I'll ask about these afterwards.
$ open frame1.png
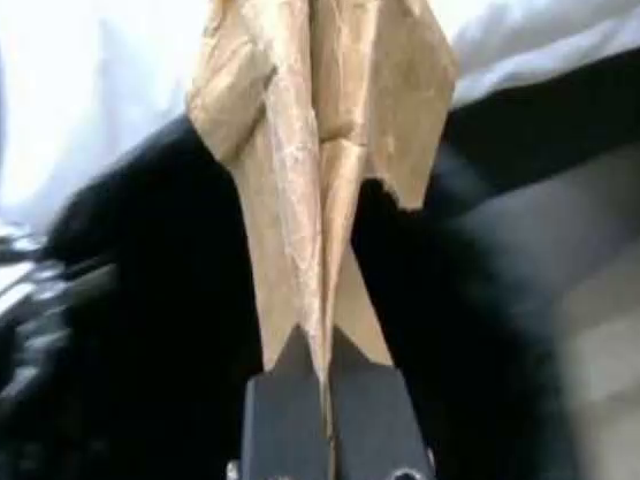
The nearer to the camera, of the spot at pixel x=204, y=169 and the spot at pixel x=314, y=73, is the spot at pixel x=314, y=73.
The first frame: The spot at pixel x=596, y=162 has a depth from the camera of 94.5 cm.
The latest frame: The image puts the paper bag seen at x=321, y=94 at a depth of 13.0 cm.
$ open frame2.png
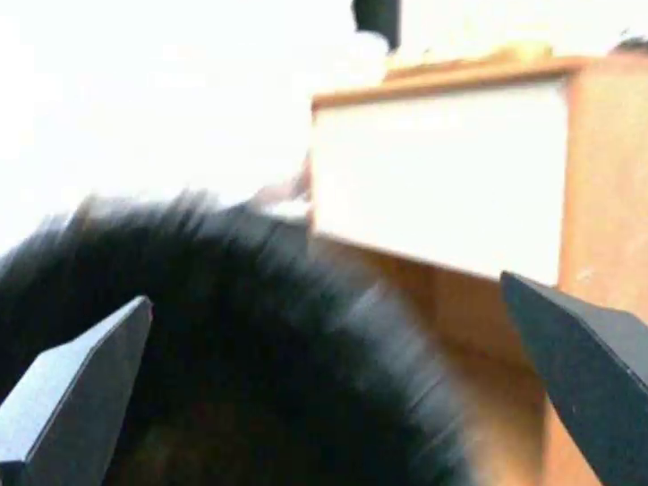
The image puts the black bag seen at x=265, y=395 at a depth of 22.2 cm.
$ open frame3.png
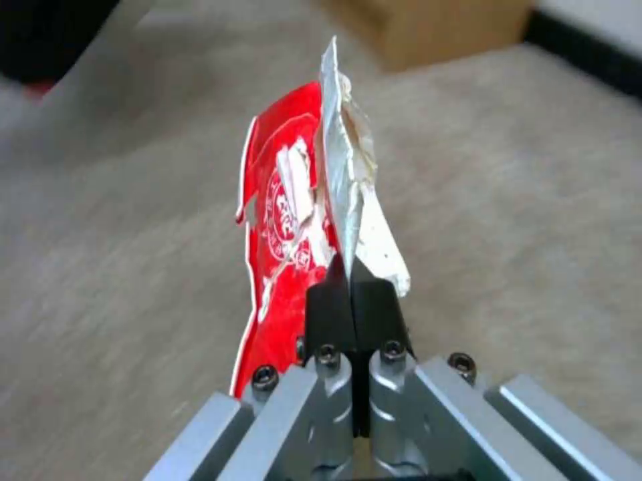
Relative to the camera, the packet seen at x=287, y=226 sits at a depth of 15.3 cm.
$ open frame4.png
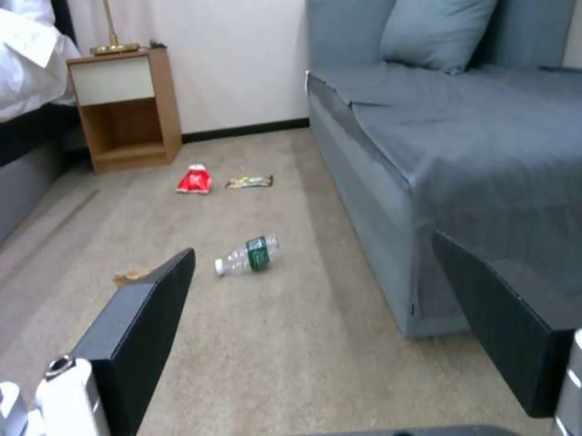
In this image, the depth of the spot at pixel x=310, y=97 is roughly 142.0 cm.
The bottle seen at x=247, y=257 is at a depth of 83.2 cm.
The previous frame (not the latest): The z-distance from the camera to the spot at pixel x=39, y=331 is 20.2 cm.
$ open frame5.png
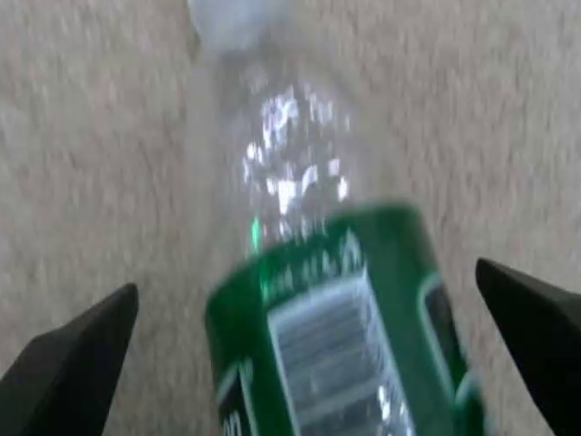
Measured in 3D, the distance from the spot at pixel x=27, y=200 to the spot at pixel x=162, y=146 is 4.3 cm.
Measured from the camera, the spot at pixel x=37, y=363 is 8.1 cm away.
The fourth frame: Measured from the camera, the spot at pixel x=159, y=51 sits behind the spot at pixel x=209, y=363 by 97.3 cm.
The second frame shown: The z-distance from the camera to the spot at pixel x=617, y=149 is 45.5 cm.
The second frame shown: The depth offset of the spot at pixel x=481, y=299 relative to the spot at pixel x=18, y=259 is 64.8 cm.
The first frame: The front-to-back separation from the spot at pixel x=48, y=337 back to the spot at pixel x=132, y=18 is 27.5 cm.
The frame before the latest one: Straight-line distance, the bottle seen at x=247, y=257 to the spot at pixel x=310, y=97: 80.3 cm.
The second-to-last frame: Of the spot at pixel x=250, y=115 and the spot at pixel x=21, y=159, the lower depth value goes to the spot at pixel x=21, y=159.
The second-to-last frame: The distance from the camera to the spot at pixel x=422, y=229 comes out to 45.2 cm.
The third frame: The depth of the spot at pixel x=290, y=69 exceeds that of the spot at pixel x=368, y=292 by 32.4 cm.
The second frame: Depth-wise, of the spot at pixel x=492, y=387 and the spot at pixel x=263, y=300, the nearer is the spot at pixel x=263, y=300.
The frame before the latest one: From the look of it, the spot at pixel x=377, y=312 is 67.8 cm from the camera.
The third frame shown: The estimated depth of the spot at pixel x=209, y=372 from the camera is 20.0 cm.
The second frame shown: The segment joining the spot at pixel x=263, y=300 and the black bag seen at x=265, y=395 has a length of 5.0 cm.
